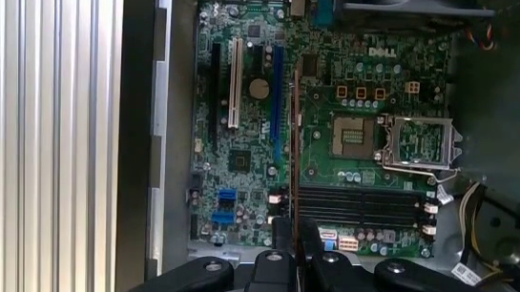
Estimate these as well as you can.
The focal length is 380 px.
Ignore everything else; how wide is the motherboard at (377, 128)?
a) 11.8 cm
b) 24.6 cm
c) 51.4 cm
-> b
